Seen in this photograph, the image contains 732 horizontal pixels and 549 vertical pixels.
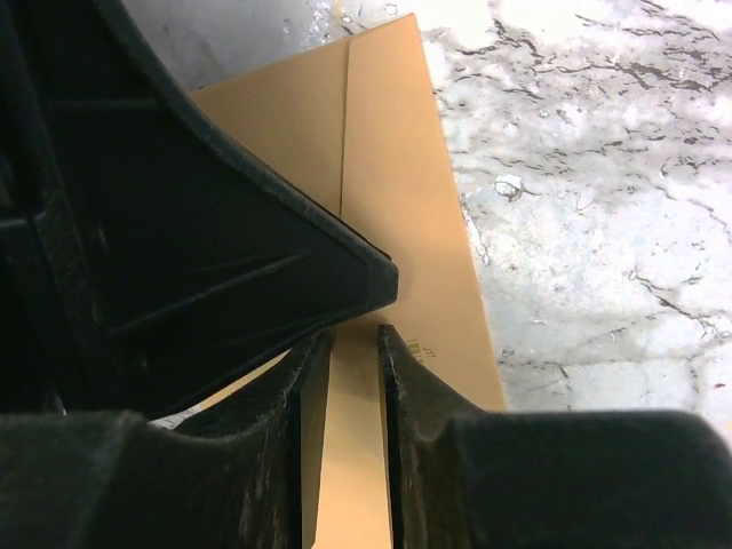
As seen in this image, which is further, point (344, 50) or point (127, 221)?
point (344, 50)

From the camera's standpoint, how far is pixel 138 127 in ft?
0.254

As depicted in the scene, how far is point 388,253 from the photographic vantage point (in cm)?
14.1

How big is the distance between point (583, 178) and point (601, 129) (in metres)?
0.014

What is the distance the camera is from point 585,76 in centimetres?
11.9

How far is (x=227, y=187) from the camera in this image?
0.304 feet

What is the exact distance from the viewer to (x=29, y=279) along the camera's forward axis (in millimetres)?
69

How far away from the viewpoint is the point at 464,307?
0.146 meters

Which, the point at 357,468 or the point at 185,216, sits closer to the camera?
the point at 185,216

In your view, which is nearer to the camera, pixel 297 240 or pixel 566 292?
pixel 297 240

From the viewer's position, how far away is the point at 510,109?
0.405 feet

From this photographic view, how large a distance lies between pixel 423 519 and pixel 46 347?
6.7cm

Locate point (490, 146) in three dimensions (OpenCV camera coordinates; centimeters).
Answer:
(3.4, -3.7, 12.8)

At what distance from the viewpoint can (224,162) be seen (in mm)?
90

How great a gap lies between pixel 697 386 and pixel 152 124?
0.178 m

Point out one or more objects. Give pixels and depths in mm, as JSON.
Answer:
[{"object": "envelope", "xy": [400, 172], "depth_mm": 132}]

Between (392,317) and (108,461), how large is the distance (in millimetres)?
117

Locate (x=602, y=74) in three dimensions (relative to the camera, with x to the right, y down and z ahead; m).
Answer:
(0.062, -0.054, 0.118)
